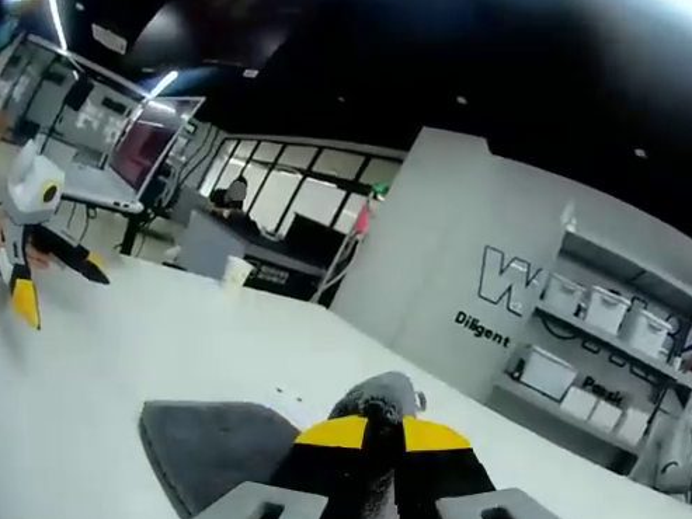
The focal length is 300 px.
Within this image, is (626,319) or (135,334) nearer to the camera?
(135,334)

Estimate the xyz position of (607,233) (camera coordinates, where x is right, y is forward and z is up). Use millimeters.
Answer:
(2249, 1843, 286)

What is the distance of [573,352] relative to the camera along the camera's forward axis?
1.787 metres

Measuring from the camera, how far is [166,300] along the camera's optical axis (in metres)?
0.492

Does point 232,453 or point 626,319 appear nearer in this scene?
point 232,453

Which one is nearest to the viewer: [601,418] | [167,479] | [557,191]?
[167,479]

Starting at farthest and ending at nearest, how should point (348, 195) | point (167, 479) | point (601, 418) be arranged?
point (348, 195), point (601, 418), point (167, 479)

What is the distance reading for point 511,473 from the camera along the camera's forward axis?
37.2cm

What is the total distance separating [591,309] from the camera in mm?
1357

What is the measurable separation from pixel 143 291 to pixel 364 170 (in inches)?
155.75

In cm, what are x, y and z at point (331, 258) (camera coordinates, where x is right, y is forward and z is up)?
(-17.5, 371.8, 0.9)

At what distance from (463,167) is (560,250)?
1.226 meters

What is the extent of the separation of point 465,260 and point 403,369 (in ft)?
6.439

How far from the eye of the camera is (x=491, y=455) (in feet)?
1.407

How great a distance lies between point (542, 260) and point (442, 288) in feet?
3.094

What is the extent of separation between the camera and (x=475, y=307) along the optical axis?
2.368 metres

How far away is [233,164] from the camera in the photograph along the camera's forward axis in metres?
6.219

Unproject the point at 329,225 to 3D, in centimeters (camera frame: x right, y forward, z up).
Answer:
(-24.0, 420.5, 48.8)

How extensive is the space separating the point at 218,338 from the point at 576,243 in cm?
221.7

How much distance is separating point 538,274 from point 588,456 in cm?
167.8

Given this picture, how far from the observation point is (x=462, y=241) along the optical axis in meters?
2.563

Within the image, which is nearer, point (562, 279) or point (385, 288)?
point (562, 279)

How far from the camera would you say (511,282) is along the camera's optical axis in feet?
7.372
